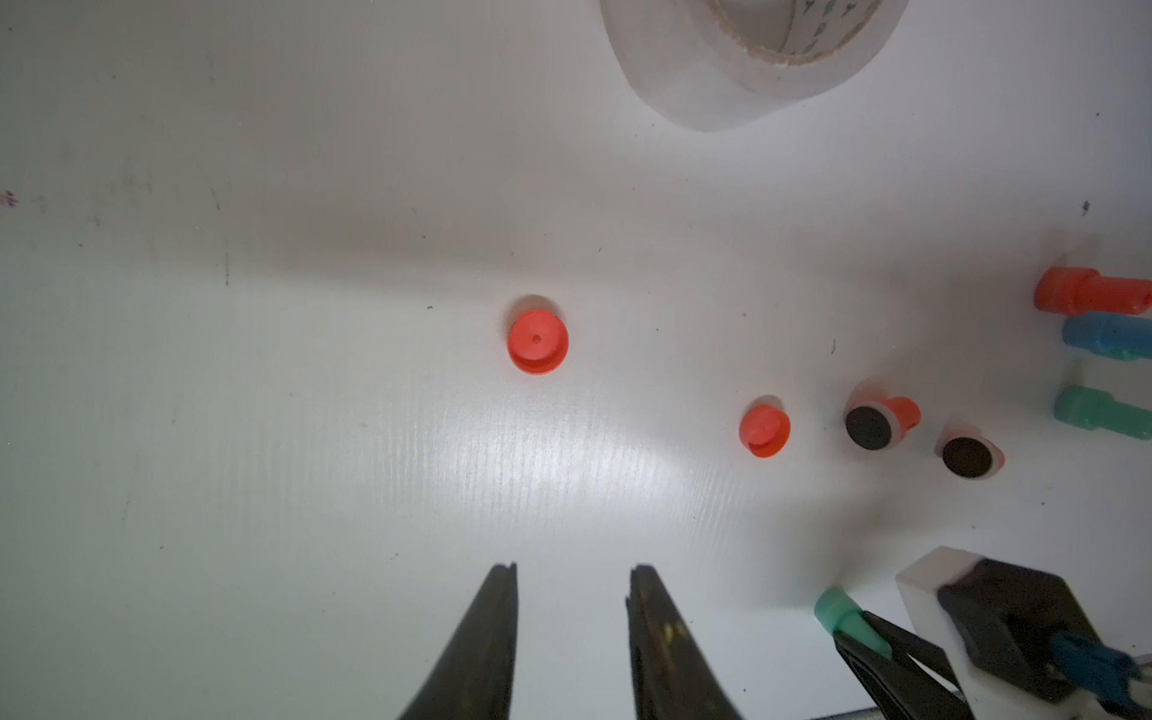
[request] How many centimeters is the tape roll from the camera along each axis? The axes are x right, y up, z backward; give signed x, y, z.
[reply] (4.4, 8.5, -12.3)
